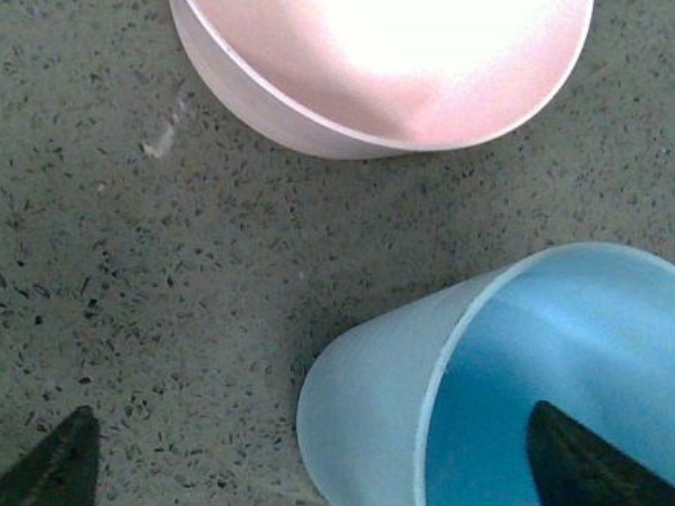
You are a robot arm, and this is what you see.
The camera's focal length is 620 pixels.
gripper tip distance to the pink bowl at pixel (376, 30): 14.2 cm
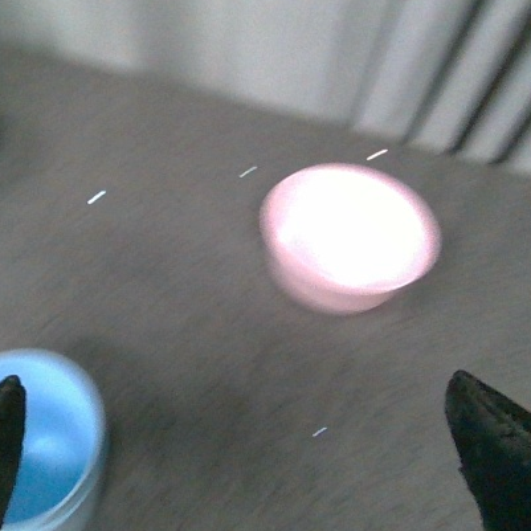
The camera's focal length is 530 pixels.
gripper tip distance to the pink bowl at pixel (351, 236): 35.0 cm
